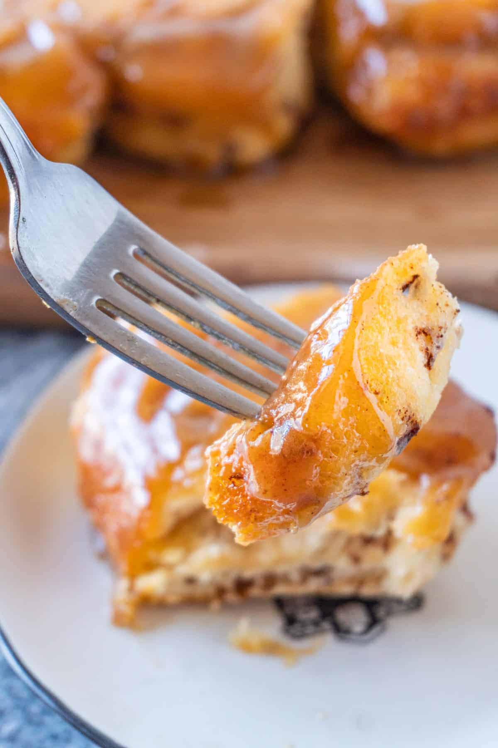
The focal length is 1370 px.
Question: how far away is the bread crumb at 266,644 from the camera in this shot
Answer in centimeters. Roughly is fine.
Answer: 31cm.

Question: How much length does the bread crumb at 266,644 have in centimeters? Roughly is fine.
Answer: 2cm.

